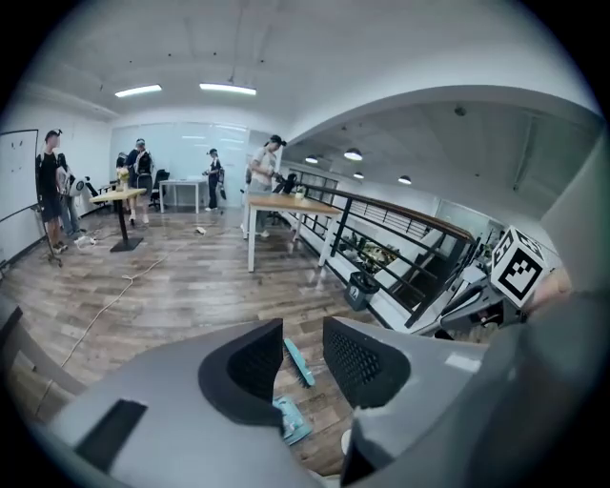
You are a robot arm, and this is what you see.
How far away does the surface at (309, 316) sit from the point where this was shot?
43.7 inches or so.
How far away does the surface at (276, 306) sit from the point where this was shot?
45.0 inches or so.
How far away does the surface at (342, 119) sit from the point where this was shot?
70.1 inches or so.
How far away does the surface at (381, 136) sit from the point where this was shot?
145.3 inches or so.
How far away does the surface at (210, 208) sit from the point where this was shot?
131.1 inches or so.
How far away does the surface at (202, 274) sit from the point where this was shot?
49.6 inches or so.
